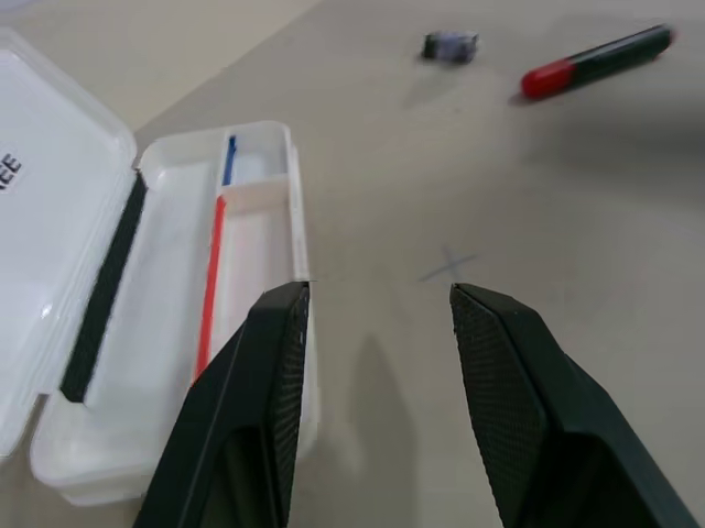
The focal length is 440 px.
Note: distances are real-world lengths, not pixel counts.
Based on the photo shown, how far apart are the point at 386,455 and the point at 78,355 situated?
12.2 cm

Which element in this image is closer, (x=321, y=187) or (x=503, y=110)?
(x=321, y=187)

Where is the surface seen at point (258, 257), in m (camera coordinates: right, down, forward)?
(-0.043, -0.004, 0.202)

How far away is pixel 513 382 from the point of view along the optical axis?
6.7 centimetres

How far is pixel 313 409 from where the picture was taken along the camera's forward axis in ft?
0.498

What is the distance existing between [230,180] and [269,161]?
0.026 meters

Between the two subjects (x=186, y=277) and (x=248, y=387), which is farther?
(x=186, y=277)

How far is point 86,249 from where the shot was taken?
18.7 cm

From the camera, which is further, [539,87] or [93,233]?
[539,87]

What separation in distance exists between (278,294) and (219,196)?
0.486 ft

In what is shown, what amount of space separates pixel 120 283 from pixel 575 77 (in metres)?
0.295

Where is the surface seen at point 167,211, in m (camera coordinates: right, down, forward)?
(-0.099, -0.029, 0.233)

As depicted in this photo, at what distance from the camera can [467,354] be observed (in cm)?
9.2

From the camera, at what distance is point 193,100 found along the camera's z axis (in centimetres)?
32.5

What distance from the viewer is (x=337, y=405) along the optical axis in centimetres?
15.2

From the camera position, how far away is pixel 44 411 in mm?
147

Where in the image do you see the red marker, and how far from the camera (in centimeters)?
(595, 62), 28.1 centimeters

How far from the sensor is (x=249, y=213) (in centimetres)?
22.3
